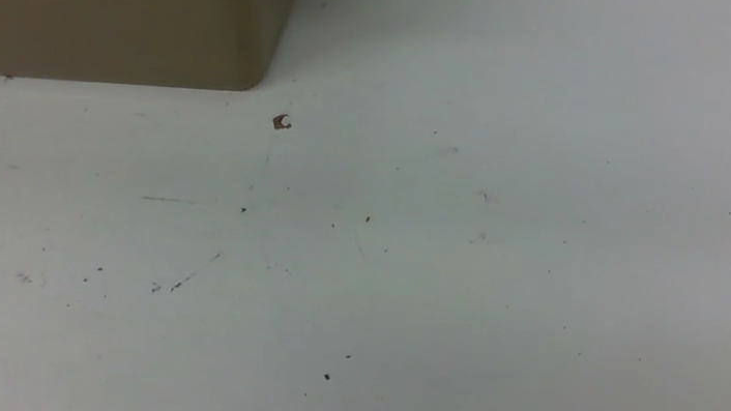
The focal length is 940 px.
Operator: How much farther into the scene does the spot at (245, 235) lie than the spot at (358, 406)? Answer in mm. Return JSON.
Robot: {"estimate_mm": 58}
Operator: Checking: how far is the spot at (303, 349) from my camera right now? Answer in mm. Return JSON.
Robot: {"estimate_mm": 346}
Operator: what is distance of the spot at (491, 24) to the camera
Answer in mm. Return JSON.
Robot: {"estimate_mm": 464}
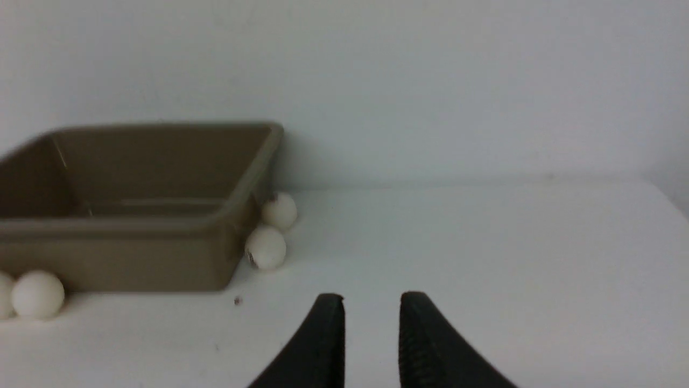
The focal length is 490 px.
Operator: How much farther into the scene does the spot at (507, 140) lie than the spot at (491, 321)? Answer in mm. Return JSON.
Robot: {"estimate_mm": 193}
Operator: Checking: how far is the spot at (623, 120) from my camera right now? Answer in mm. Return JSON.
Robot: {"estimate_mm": 581}
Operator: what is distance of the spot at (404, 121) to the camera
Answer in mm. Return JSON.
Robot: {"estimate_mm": 597}
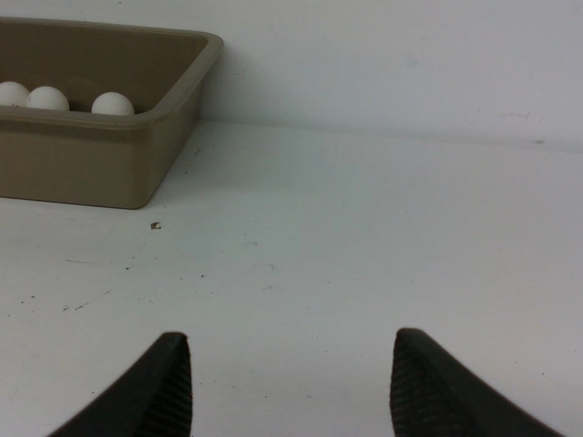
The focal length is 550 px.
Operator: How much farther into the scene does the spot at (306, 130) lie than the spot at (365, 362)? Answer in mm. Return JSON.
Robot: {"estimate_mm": 263}
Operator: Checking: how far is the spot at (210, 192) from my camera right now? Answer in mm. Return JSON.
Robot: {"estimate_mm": 472}
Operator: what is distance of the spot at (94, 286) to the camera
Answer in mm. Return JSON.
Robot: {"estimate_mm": 364}
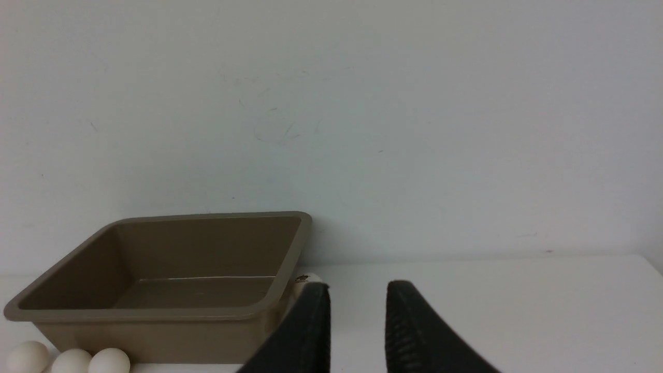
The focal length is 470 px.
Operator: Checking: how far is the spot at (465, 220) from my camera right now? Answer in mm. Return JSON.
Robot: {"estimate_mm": 659}
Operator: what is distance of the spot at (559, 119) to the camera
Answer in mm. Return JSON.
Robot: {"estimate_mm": 587}
